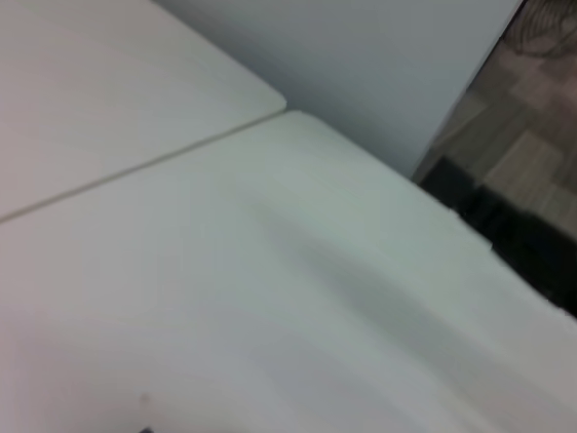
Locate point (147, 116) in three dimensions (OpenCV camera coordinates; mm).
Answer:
(-126, -90, 564)

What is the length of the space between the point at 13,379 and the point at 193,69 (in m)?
0.422

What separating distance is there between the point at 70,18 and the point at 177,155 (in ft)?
0.729

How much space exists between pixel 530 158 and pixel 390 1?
249.3cm

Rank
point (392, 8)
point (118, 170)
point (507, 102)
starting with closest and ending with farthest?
point (118, 170), point (392, 8), point (507, 102)

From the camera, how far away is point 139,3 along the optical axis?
2.434ft

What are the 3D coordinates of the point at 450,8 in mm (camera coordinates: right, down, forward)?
(162, -209, 631)

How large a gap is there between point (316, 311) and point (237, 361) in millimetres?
85

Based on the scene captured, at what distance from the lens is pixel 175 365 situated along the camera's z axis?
1.216ft

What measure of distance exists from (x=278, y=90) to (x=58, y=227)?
40.5cm

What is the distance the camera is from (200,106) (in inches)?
24.28

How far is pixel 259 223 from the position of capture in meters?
0.509

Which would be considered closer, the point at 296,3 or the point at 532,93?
the point at 296,3

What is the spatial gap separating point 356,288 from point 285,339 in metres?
0.094

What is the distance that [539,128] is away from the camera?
10.818 feet

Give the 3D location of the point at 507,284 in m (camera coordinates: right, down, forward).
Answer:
(0.205, 0.064, 0.585)

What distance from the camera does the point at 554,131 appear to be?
3.346 meters

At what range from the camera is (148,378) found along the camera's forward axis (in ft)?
1.173

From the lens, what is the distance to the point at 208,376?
1.228ft

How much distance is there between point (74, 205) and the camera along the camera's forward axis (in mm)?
442

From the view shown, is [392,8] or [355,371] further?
[392,8]

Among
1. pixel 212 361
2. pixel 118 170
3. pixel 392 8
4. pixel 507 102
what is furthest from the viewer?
pixel 507 102
